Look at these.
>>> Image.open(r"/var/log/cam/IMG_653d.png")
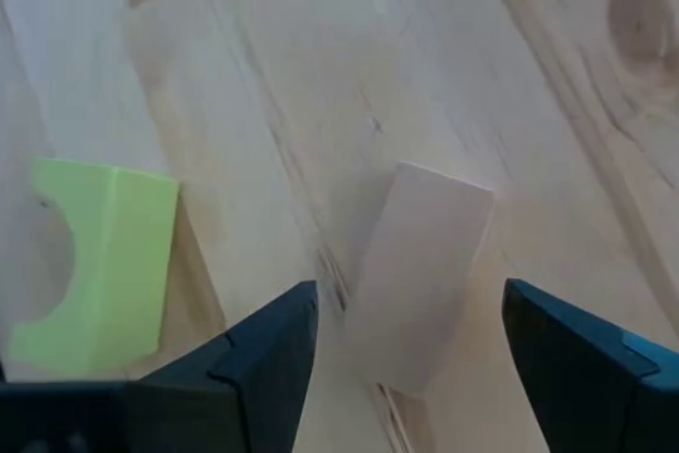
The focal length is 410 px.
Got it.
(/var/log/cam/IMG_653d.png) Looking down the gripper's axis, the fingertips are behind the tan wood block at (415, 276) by 0.7 cm.
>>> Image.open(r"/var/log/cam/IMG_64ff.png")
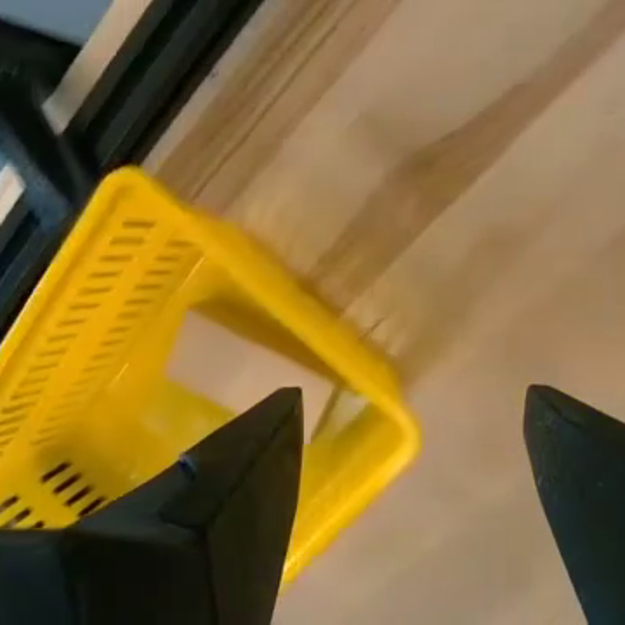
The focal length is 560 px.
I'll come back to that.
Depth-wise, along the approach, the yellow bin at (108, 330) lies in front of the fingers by 9.5 cm.
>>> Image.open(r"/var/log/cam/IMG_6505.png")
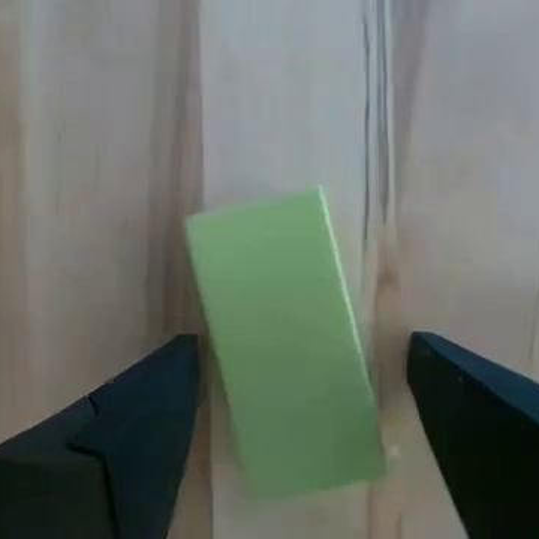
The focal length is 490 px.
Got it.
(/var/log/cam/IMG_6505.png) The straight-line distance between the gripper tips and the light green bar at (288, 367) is 1.8 cm.
